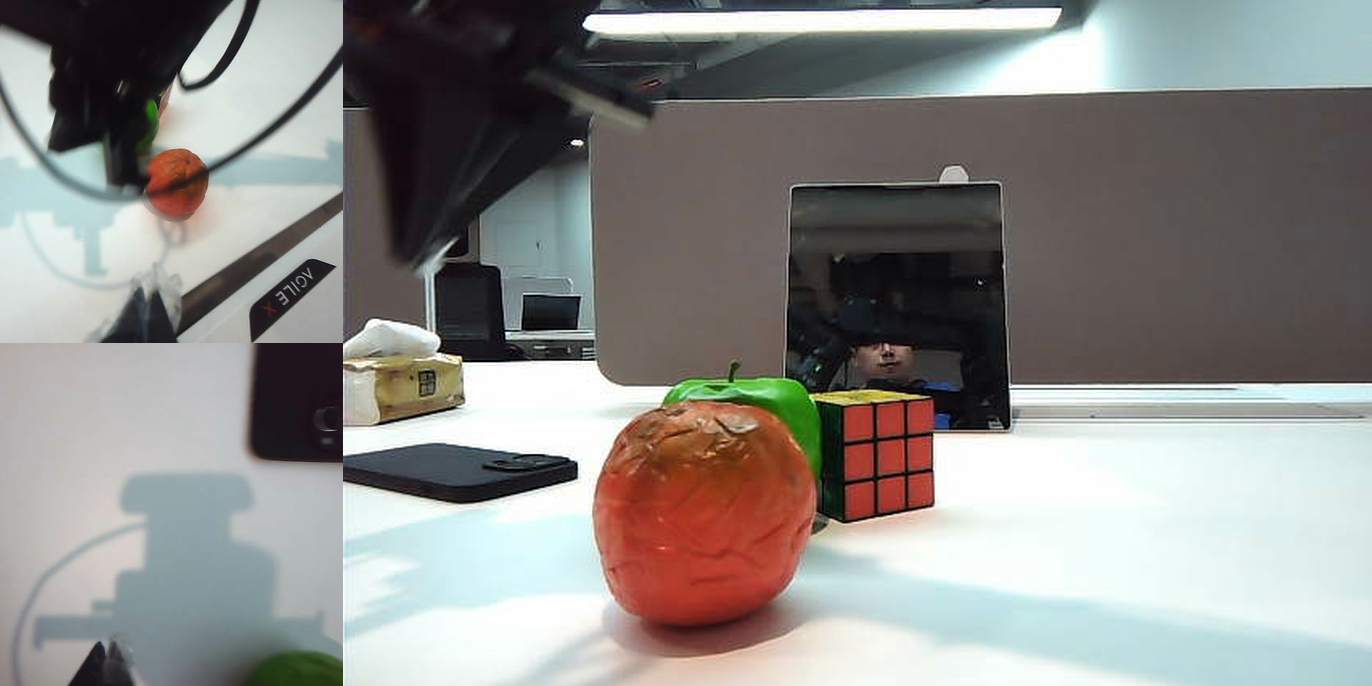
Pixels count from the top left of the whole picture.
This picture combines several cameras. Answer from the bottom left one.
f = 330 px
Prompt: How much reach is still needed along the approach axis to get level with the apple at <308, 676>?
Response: 4.4 cm

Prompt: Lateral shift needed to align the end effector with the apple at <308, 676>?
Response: 9.4 cm to the right

